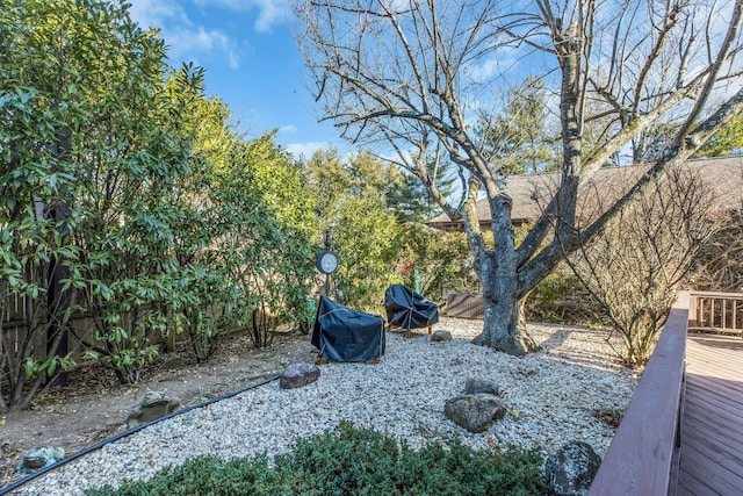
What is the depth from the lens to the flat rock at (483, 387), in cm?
387.9
